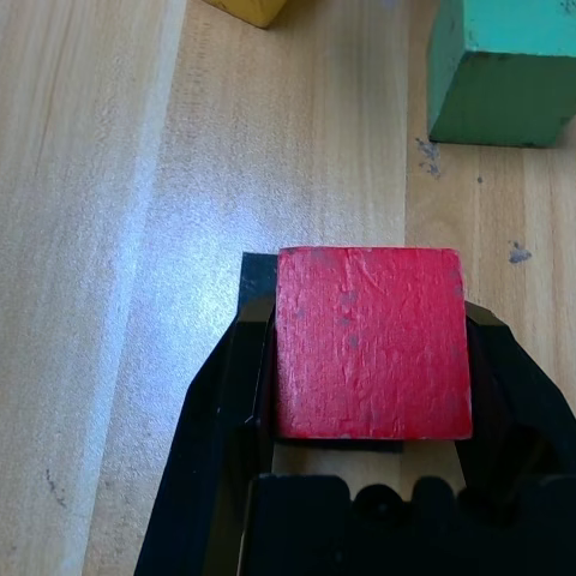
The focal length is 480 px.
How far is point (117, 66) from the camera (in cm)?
16.7
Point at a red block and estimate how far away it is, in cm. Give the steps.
Location: (372, 341)
Endpoints: (373, 247), (373, 439)
Span in pixels = 439 - 247 = 192 px
Physical span ≈ 4.1 cm
Distance = focal length × physical span / span in pixels = 480 × 4.1 / 192 = 10.2 cm
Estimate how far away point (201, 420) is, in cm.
8.1
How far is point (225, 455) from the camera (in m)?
0.074
